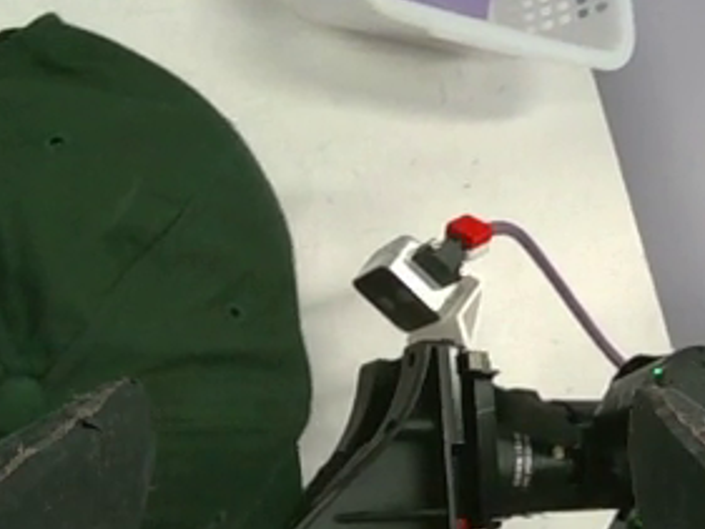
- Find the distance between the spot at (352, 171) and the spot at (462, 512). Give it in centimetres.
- 27.6 cm.
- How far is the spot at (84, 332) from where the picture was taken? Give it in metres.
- 0.255 m.
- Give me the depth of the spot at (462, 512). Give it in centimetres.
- 43.6 cm.
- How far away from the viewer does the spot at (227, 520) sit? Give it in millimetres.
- 293 mm.
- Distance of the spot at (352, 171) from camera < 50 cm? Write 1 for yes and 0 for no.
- 0
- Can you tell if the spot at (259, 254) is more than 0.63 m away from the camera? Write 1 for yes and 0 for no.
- 0
